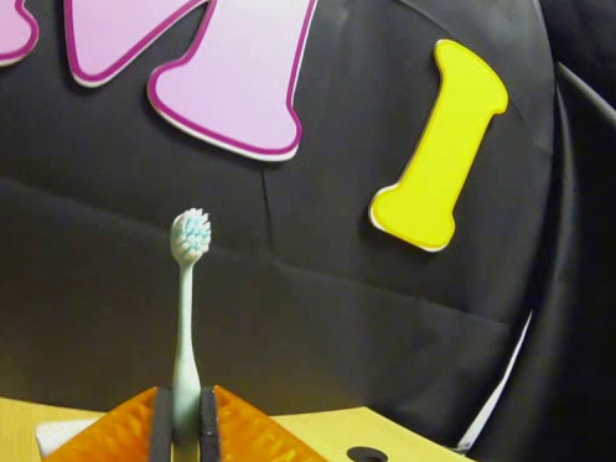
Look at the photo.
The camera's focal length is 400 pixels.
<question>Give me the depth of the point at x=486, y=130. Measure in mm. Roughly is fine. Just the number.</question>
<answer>551</answer>
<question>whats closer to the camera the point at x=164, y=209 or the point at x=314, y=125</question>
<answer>point at x=164, y=209</answer>
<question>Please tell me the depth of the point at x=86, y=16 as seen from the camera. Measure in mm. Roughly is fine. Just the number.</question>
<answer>221</answer>
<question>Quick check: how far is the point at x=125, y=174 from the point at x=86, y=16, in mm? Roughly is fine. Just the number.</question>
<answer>147</answer>
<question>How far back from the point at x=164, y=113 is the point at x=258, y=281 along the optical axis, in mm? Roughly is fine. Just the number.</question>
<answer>98</answer>
